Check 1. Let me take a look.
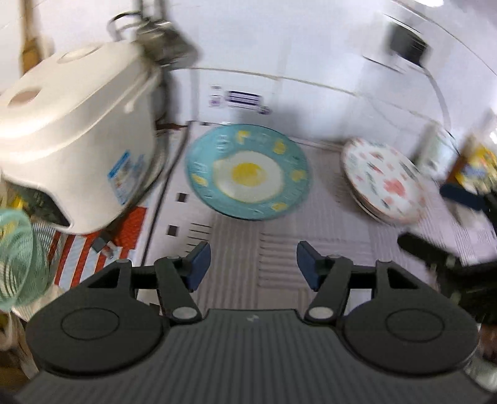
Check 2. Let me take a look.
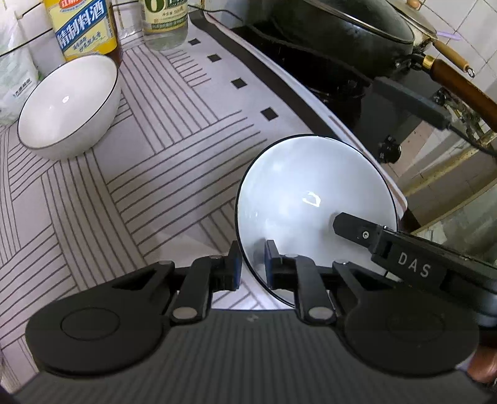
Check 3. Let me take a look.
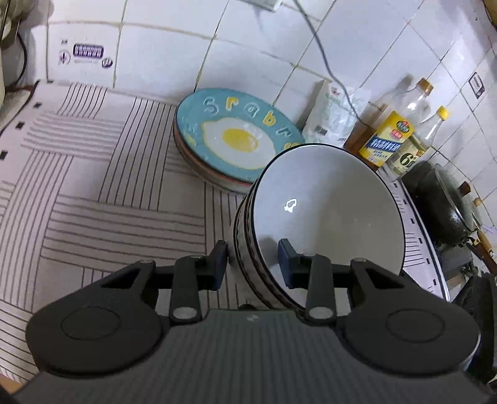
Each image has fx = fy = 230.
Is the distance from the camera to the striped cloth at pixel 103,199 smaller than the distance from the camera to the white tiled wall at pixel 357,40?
Yep
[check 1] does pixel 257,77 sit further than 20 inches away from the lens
Nope
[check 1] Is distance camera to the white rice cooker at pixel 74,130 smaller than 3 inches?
Nope
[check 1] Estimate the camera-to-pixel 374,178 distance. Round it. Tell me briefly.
I'd say 16 inches.
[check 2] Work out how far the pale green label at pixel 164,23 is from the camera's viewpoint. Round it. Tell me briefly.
9 inches or so.
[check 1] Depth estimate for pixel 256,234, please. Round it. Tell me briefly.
About 13 inches from the camera.
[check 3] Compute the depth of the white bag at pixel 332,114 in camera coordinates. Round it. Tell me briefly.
The camera is 15 inches from the white bag at pixel 332,114.
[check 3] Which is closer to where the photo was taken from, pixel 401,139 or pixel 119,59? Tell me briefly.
Pixel 119,59 is nearer.
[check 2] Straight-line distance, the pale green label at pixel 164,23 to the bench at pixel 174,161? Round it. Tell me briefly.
Approximately 7 inches.
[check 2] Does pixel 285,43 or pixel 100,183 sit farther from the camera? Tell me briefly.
Pixel 285,43, I'd say.
